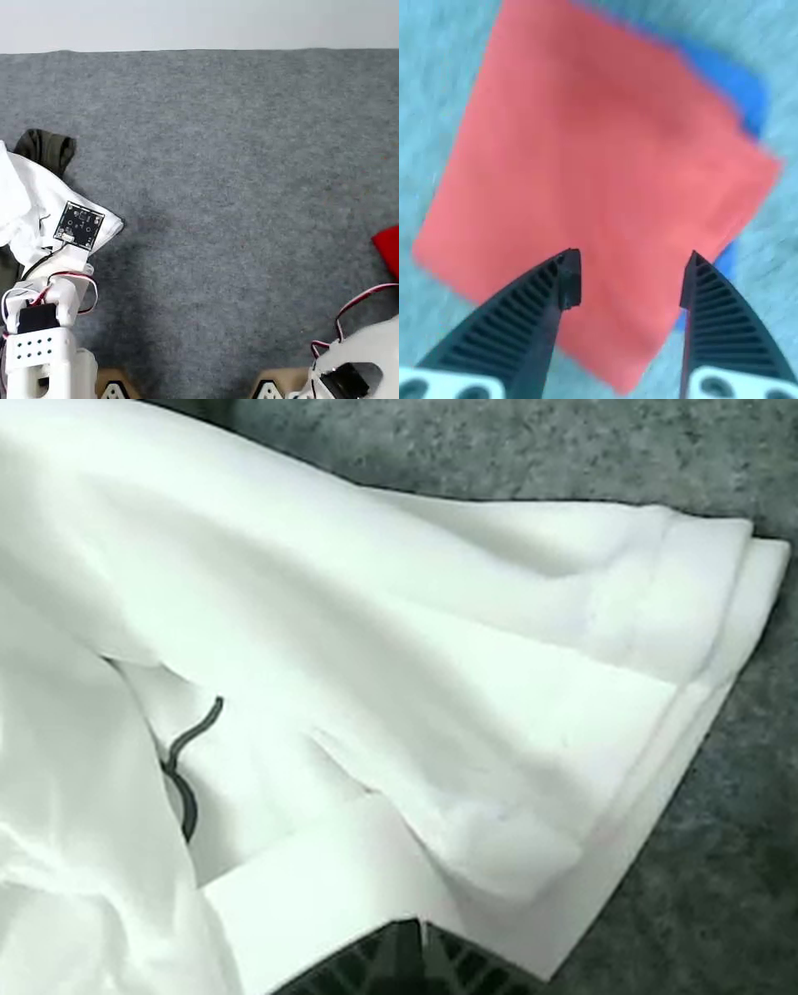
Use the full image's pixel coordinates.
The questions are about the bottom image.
Can you tell how far the white shirt at (338, 651) is from the camera?
15.7cm
Can you tell how far the point at (292, 989) is from the camera?
10.9cm
Can you tell how far the point at (47, 514) is from the camera?
17.4cm
Can you tell how far the point at (257, 702) is from the camera?
15.6cm
Can you tell how far the point at (189, 617) is from the camera?
16.3cm
